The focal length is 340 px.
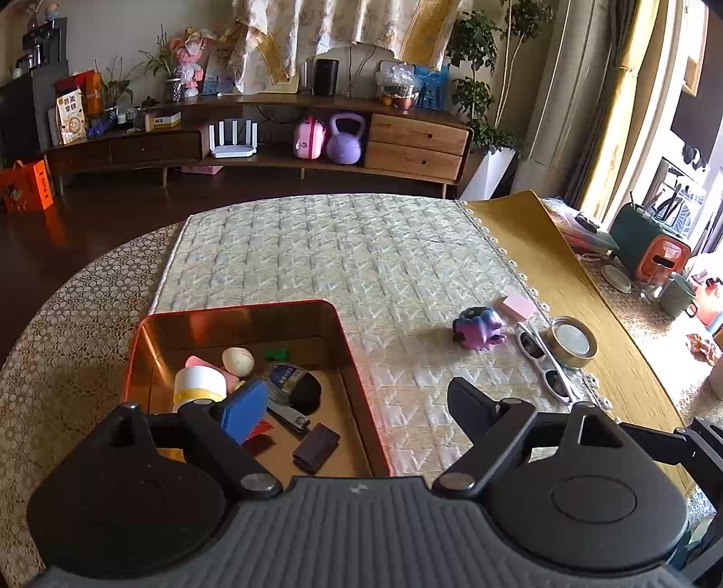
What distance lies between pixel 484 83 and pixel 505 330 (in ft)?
5.497

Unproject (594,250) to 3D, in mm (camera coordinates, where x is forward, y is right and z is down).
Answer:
(610, 523, -113)

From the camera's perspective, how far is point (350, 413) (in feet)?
0.951

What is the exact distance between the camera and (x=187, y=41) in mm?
1225

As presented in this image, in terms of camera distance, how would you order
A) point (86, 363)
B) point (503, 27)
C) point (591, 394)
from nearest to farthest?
point (86, 363) < point (591, 394) < point (503, 27)

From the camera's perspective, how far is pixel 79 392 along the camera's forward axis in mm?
252

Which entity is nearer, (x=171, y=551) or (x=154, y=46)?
(x=171, y=551)

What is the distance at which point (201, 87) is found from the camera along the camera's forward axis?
1466 mm

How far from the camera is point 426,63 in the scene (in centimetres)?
140.6

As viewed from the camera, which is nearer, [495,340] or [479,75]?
[495,340]

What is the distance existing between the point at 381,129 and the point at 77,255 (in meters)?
1.538

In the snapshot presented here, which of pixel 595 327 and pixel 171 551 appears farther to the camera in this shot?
pixel 595 327

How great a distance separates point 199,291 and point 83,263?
1.207 meters

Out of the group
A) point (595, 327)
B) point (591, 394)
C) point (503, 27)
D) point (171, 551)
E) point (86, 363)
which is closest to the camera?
point (171, 551)

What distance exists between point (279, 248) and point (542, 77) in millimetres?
1865

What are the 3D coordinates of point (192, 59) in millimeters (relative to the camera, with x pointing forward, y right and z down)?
(1321, -896, -1309)

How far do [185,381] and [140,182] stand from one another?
194.2 centimetres

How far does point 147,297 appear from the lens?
1.203 ft

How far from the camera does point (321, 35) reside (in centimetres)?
126.8

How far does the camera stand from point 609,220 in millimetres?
1447

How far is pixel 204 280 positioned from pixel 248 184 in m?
1.446

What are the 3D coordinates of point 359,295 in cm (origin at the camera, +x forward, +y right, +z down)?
(41.5, 0.2, -0.9)

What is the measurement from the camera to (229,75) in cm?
143.1
